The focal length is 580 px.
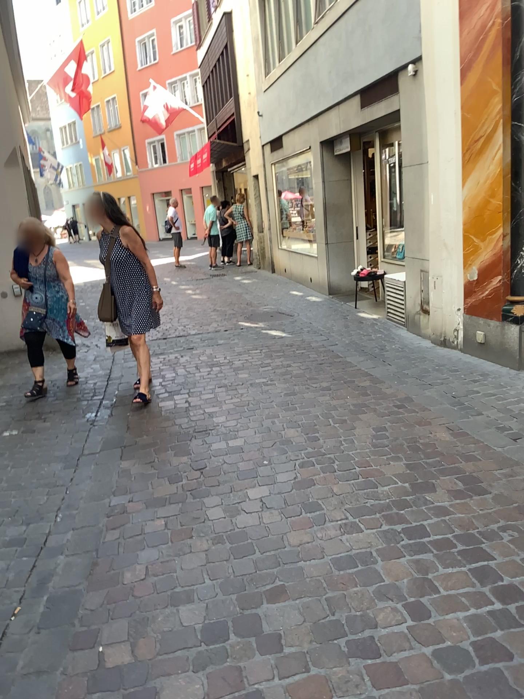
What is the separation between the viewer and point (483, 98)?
14.4 feet

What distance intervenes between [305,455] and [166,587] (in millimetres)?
1262

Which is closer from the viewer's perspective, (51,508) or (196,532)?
(196,532)

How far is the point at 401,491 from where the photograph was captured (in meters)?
2.81

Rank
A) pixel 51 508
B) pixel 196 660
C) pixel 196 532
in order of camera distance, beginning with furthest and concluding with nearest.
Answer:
1. pixel 51 508
2. pixel 196 532
3. pixel 196 660

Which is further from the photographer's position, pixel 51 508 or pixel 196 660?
pixel 51 508

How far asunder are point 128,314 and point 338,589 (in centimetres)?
305

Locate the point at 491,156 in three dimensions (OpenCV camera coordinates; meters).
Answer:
(1.71, -1.44, 4.36)

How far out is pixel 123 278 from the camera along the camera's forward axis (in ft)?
14.9

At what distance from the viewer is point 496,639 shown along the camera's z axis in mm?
1837

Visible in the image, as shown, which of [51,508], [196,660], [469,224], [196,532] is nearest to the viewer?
[196,660]

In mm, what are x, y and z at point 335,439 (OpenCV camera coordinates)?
(438, 555, 3506)

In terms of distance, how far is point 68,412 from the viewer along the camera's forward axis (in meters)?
4.49

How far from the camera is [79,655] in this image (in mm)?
1960

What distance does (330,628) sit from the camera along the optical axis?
6.39ft

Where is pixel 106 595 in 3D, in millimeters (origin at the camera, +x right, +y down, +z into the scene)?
(-606, 958, 2250)

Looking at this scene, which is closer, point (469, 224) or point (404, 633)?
point (404, 633)

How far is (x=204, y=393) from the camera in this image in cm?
462

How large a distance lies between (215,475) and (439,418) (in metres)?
1.51

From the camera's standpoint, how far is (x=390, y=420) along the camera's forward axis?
12.3ft

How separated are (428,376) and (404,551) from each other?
245 cm

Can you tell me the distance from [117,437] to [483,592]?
256cm

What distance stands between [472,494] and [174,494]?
4.81 ft
